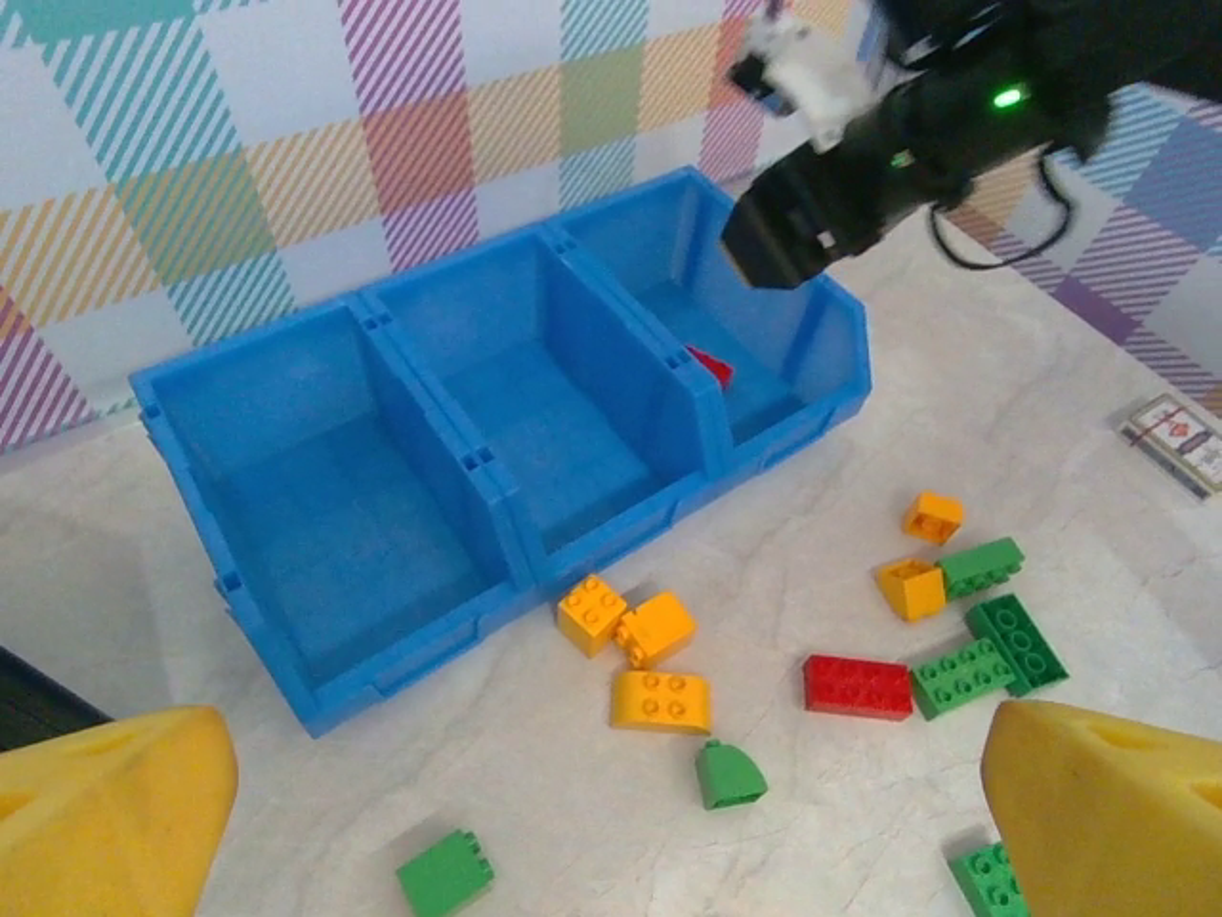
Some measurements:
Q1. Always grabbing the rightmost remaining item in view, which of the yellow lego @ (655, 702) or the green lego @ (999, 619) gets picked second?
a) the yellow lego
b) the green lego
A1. a)

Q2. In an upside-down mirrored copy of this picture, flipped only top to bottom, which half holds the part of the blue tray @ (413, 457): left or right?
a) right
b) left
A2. b)

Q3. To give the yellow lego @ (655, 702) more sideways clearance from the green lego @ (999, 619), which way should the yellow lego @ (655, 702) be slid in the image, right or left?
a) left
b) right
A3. a)

